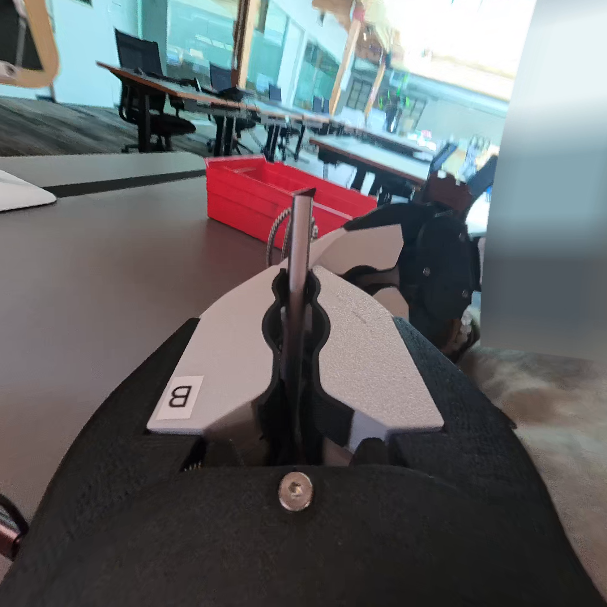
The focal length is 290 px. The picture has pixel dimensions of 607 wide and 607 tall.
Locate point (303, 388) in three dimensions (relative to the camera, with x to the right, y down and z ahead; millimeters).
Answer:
(-1, 37, 128)

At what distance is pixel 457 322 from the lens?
26.4 cm

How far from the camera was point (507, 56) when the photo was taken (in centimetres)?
475.8

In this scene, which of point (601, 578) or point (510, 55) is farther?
point (510, 55)

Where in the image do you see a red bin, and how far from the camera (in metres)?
(270,192), 0.462 metres

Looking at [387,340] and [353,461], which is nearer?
[353,461]

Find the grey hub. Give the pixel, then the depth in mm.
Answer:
[299, 236], 112 mm

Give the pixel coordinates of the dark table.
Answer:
(83, 282)

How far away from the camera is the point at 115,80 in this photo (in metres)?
4.28

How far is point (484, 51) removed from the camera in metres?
4.84

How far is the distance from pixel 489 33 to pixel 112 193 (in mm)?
6904

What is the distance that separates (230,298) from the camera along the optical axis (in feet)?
0.34

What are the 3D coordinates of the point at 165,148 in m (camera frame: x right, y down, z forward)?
(-1.351, -1.511, 2.747)

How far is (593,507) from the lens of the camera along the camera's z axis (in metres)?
0.14

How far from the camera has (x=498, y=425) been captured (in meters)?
0.07

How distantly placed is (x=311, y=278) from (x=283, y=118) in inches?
168.74

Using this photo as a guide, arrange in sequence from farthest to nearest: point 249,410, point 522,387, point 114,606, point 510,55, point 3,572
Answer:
point 510,55 → point 522,387 → point 3,572 → point 249,410 → point 114,606

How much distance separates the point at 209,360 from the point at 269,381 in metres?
0.02

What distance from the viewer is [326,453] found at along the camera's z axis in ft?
0.43
